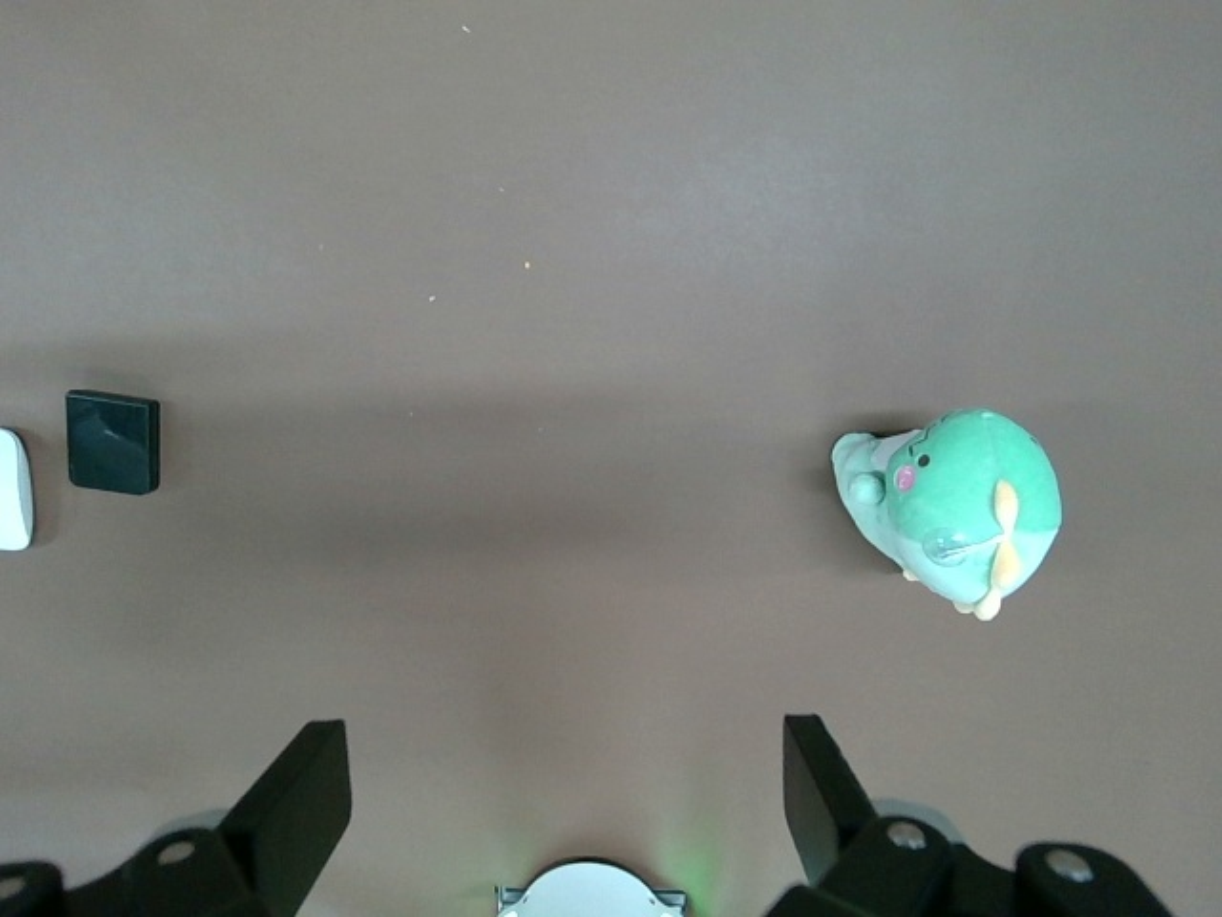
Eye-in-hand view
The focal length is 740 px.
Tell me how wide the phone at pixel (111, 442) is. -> roughly 7.8 centimetres
